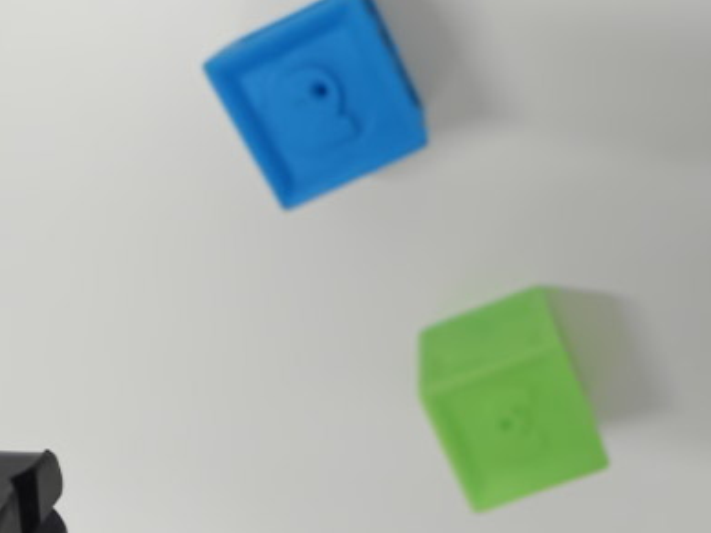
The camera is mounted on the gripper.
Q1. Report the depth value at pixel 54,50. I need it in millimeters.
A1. 347

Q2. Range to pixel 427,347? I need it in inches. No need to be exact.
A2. 14

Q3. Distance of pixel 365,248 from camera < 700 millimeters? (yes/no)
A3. Yes

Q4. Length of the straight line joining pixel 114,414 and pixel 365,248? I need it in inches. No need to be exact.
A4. 5

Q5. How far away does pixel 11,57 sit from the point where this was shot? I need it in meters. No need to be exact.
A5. 0.35

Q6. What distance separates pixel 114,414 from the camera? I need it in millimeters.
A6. 399

